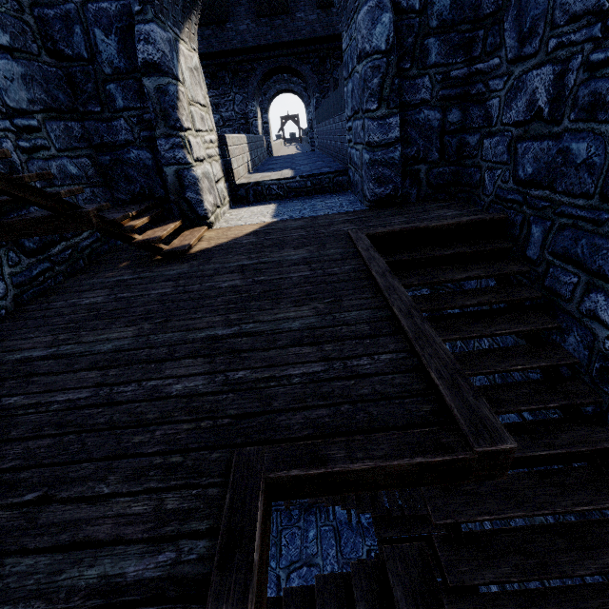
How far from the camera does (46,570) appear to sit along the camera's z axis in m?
1.12

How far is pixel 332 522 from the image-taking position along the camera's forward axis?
9680mm

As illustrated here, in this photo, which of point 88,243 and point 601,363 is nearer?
point 601,363

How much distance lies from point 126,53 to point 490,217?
5521 mm

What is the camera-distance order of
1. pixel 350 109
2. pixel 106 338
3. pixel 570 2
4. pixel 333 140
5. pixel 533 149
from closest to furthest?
pixel 106 338, pixel 570 2, pixel 533 149, pixel 350 109, pixel 333 140

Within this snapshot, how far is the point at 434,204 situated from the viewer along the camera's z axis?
16.4 ft

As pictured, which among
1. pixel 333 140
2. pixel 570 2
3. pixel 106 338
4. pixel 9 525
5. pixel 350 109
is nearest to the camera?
pixel 9 525

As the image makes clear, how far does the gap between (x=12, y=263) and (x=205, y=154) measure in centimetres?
343

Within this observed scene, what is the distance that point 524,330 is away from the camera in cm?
322

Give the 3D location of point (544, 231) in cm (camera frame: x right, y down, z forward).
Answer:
(280, -85, 354)

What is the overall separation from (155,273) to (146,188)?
90.1 inches

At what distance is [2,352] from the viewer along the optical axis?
2.53 m

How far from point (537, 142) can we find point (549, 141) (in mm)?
190

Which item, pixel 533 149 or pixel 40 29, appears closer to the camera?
pixel 533 149

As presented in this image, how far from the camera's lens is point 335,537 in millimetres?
9328

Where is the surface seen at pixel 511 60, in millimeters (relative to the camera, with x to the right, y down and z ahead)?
(2546, -3003, 3746)

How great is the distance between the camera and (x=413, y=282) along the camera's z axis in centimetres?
364

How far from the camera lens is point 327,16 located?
12.8 m

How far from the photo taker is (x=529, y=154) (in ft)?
11.9

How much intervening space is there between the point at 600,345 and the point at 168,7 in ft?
23.0

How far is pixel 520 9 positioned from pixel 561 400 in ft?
14.3

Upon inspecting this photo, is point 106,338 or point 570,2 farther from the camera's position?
point 570,2

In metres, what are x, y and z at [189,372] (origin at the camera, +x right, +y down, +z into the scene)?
(-0.76, 0.45, 2.02)
